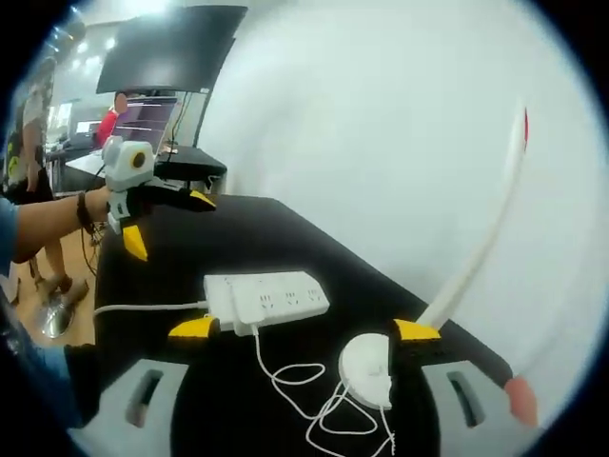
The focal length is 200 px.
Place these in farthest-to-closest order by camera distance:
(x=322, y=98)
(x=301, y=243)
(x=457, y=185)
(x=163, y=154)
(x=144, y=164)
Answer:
1. (x=163, y=154)
2. (x=322, y=98)
3. (x=301, y=243)
4. (x=457, y=185)
5. (x=144, y=164)

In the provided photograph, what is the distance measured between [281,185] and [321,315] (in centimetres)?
68.5

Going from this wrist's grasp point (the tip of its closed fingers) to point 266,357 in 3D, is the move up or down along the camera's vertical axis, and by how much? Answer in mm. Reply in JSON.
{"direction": "down", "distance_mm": 112}

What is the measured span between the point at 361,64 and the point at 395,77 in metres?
0.173

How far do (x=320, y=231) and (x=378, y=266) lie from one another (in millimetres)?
245

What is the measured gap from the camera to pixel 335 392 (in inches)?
7.66

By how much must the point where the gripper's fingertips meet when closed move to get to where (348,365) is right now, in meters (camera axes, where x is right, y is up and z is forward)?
(0.048, -0.134, 0.104)

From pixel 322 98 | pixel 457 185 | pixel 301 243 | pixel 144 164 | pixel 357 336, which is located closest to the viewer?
pixel 144 164

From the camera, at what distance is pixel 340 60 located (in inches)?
24.25

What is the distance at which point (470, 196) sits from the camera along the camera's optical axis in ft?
1.236

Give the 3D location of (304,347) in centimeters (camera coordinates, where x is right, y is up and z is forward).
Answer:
(-0.2, -17.1, 25.7)

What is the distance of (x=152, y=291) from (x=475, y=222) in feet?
2.256

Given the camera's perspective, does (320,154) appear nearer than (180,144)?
Yes

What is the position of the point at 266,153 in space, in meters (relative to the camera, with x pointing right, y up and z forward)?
(-0.203, 0.396, 0.974)

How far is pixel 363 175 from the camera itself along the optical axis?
0.605 m

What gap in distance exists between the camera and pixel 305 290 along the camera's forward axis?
332mm

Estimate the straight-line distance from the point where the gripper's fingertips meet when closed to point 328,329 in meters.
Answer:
0.210

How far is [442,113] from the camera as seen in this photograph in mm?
397

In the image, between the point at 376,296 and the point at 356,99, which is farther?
the point at 356,99

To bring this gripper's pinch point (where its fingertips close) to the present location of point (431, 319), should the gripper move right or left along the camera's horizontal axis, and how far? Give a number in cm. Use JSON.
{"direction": "right", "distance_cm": 14.1}

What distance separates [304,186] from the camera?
79.4cm

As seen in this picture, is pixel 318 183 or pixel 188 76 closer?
pixel 188 76

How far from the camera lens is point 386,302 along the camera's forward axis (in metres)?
0.426

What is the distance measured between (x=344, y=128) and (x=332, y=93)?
18.4cm

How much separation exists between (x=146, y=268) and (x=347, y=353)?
0.364 m

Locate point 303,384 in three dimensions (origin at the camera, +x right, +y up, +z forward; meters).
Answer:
(-0.004, -0.194, 0.199)

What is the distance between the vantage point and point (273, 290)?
1.005 ft
